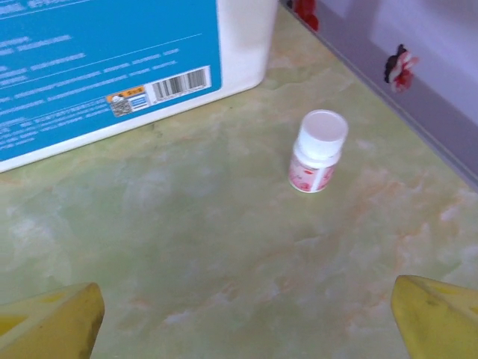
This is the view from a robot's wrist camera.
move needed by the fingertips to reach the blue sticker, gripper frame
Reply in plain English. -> 9.1 cm to the left, 6.2 cm up and 11.1 cm forward to reach the blue sticker.
